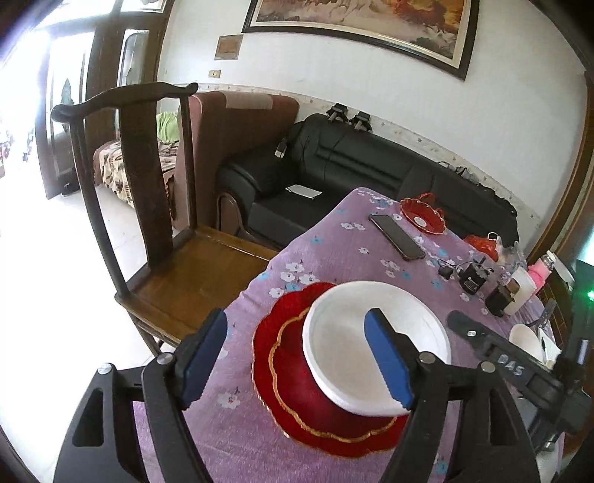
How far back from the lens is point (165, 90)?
about 1.3 ft
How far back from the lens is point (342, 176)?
about 4.7 ft
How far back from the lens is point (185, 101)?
about 1.7 ft
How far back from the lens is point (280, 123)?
about 4.8 ft
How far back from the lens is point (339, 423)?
about 0.6 ft
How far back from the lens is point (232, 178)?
about 3.9 ft
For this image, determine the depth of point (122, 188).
about 4.7 ft
